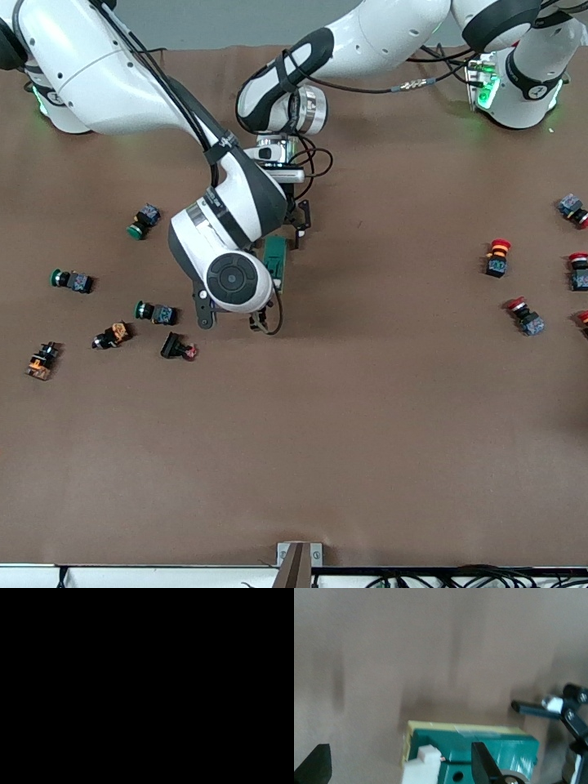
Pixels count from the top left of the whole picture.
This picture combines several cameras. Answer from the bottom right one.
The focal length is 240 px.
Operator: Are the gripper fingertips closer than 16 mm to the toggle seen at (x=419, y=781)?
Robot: no
